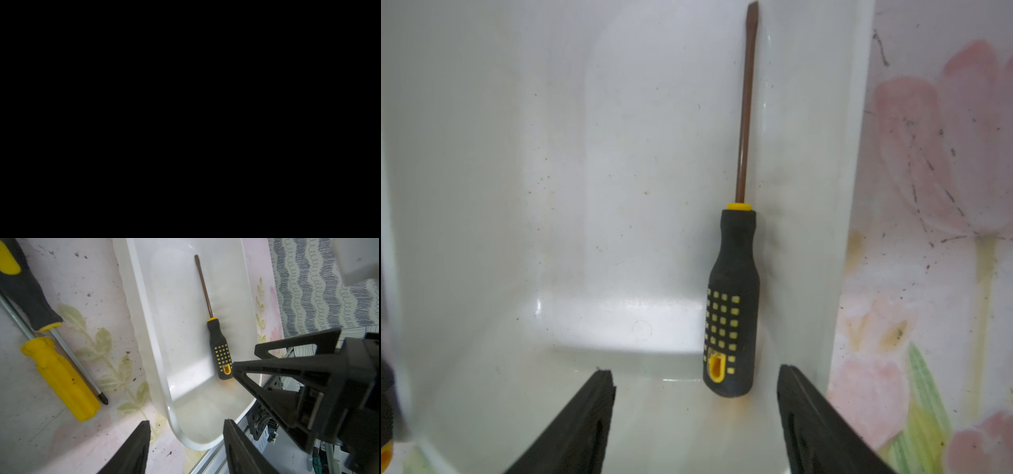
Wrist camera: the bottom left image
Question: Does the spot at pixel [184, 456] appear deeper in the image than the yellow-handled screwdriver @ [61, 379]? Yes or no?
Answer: Yes

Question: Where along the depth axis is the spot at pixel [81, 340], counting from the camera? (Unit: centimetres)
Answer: It's 12.2 centimetres away.

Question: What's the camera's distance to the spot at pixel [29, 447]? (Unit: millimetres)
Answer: The camera is 99 millimetres from the spot at pixel [29, 447].

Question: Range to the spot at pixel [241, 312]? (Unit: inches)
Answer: About 8.1 inches from the camera.

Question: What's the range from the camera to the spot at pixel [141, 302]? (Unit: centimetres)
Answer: 9.2 centimetres.

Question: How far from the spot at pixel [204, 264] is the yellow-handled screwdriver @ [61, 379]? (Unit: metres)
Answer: I'd say 0.234 metres.

